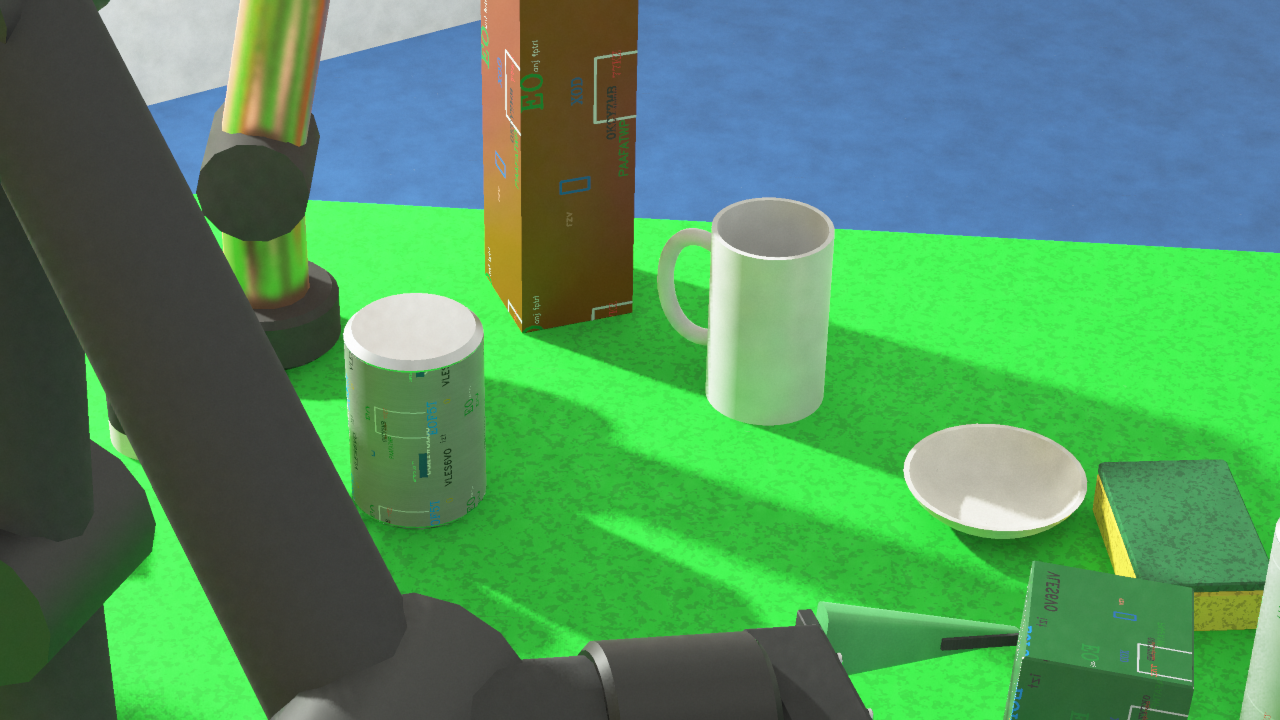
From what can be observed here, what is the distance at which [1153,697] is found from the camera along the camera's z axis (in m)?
0.902

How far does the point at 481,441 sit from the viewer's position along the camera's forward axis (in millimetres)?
1425

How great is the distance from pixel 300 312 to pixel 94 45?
0.617 metres

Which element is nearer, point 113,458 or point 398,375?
point 113,458

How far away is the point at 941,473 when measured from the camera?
1469mm

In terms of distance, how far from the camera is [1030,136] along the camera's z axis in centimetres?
380.5

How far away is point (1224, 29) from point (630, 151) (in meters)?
2.742

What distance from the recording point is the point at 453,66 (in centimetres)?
395.5

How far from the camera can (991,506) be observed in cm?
145.0

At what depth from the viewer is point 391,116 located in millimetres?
3820

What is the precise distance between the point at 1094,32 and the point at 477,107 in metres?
0.983

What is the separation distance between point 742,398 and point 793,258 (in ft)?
0.322

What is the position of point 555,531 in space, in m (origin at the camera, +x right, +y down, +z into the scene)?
(-0.046, 0.093, 1.431)

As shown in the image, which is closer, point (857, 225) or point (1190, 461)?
point (1190, 461)

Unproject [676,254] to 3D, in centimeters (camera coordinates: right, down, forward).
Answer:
(2.1, -6.1, 152.4)

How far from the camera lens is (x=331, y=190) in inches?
143.22

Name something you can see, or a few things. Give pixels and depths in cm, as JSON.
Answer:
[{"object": "can", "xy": [416, 410], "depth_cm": 138.2}, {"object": "mug", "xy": [760, 307], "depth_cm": 147.5}]

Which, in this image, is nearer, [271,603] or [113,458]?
[271,603]
